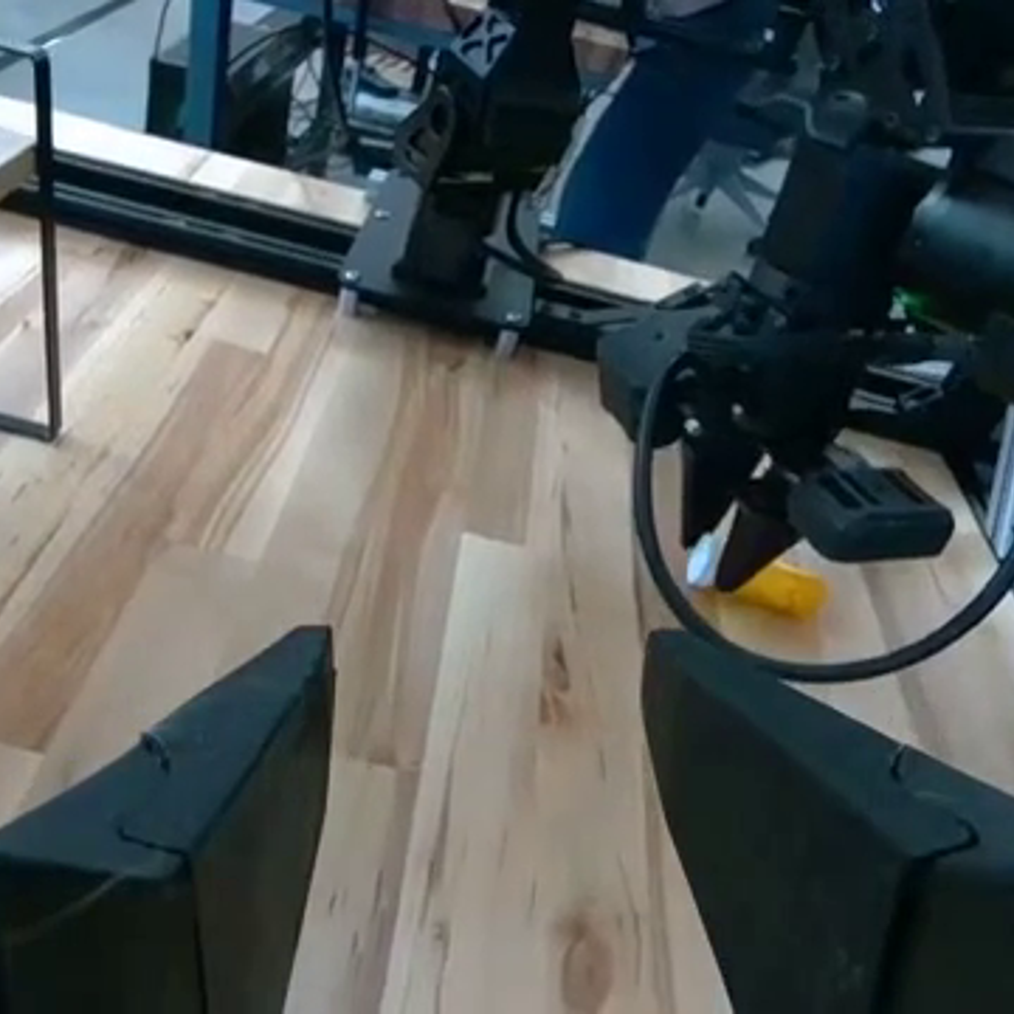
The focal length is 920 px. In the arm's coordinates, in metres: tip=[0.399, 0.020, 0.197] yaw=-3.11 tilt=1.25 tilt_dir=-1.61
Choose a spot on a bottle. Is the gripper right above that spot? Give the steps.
Bottle: pixel (787, 587)
Spot straight below the gripper: below the picture
Error right in the picture ≈ 0.207 m
Error up in the picture ≈ 0.250 m
Picture right, in the arm's axes = (cos(yaw), sin(yaw)) = (cos(-3.11), sin(-3.11)) = (-1.000, -0.032)
Picture up, in the arm's axes = (-sin(yaw), cos(yaw)) = (0.032, -1.000)
Move = error right × picture right + error up × picture up = 0.207 × (-1.000, -0.032) + 0.250 × (0.032, -1.000) = (-0.199, -0.257) m
Goal = tip + move = (0.399, 0.020) + (-0.199, -0.257) = (0.200, -0.237) m
Length of the move = √((-0.199)² + (-0.257)²) = 0.325 m
Lined up (within 0.02 m)? 0.325 ≥ 0.02, so no
